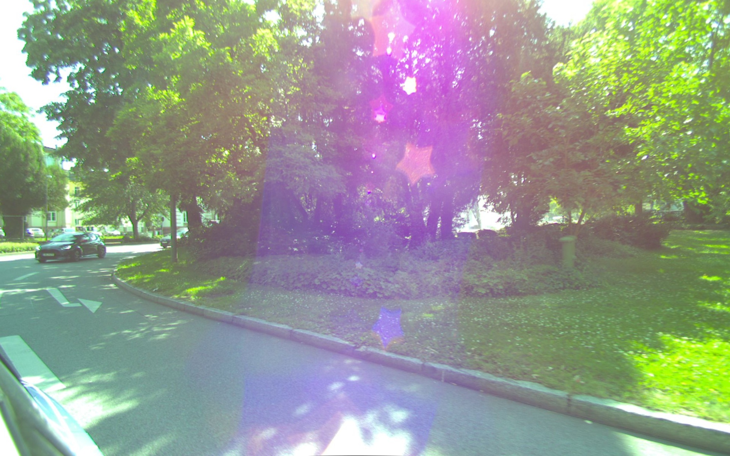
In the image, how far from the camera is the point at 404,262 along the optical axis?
835cm

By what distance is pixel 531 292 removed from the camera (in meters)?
6.48

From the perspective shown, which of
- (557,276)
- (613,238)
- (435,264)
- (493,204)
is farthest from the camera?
(493,204)

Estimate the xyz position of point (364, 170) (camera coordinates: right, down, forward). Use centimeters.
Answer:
(13, -158, 1096)

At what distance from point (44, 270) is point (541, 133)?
1880 centimetres

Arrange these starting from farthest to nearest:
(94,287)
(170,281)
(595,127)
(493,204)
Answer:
(493,204)
(94,287)
(170,281)
(595,127)

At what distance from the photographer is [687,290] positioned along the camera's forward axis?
630cm

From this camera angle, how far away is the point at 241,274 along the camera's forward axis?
31.1 feet

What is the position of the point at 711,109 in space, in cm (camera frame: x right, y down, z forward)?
(747, -241, 804)

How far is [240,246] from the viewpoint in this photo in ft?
38.3

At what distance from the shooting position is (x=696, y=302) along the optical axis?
18.0ft

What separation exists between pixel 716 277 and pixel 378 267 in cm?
667

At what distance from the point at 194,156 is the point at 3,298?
5288 millimetres

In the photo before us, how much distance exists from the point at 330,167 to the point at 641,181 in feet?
24.6

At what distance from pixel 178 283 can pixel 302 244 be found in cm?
394

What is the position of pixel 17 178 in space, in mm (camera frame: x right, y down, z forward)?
(-35874, -4928, 39789)

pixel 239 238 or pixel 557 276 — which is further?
pixel 239 238

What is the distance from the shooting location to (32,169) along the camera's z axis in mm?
41065

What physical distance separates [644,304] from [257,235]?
35.9 feet

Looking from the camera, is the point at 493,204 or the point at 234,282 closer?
the point at 234,282

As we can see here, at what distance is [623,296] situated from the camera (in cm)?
597

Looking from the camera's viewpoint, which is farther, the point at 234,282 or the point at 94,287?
the point at 94,287

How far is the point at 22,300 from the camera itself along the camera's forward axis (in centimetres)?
856
